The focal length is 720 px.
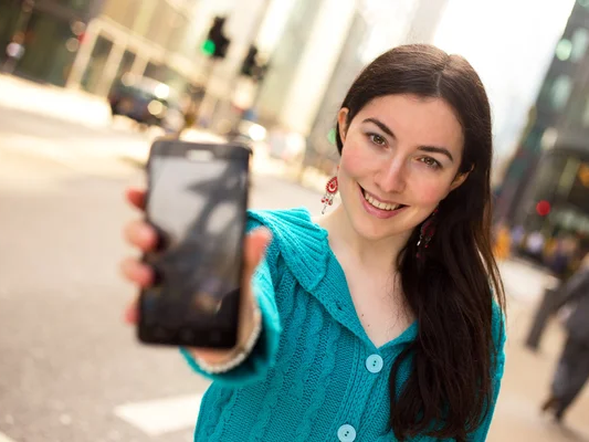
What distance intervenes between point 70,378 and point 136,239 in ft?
12.2

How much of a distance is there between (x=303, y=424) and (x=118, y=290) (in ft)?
17.9

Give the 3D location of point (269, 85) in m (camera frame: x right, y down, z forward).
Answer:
(-2.49, -13.25, 70.48)

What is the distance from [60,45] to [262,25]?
2785 centimetres

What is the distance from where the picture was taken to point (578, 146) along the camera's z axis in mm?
38096

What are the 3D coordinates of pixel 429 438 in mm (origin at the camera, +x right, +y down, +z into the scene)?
(375, 604, 2007)

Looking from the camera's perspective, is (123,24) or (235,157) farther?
(123,24)

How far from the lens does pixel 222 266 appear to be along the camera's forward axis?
1250mm

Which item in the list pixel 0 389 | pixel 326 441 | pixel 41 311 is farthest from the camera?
pixel 41 311

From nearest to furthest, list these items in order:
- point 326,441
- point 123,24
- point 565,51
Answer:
point 326,441 < point 123,24 < point 565,51

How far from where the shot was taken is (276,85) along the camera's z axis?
234 feet

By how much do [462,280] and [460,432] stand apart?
0.48m

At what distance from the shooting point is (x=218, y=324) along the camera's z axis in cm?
125

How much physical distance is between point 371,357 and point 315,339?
16 cm

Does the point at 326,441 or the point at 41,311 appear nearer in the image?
the point at 326,441

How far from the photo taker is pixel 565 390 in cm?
764

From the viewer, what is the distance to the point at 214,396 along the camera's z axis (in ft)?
6.14

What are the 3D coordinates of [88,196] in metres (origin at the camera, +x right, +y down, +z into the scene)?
(-2.98, -0.36, 10.41)

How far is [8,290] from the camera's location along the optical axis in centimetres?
559

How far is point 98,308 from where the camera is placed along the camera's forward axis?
242 inches

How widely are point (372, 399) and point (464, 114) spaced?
0.82m

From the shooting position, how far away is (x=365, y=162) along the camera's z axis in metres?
1.96
